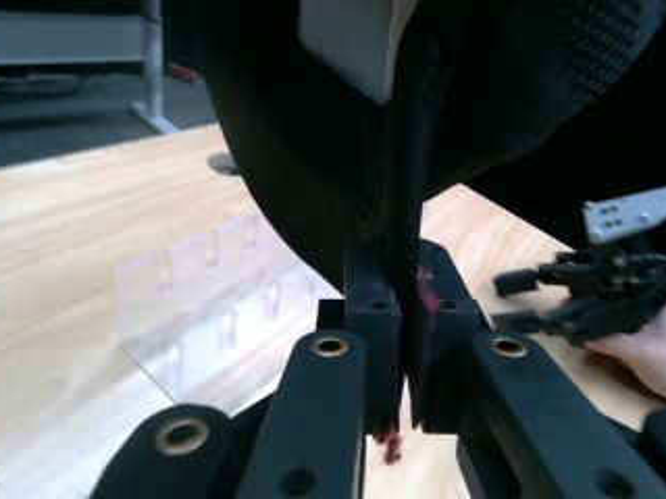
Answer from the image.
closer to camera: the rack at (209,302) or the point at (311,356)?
The point at (311,356)

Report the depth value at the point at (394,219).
Approx. 8.5 centimeters

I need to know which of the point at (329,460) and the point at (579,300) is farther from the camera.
The point at (579,300)

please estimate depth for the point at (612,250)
Approx. 34.8 centimeters

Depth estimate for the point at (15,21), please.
Approx. 143.3 centimeters

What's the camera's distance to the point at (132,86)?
Approx. 215.6 centimeters

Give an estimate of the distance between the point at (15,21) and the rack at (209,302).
Approx. 159.0 centimeters

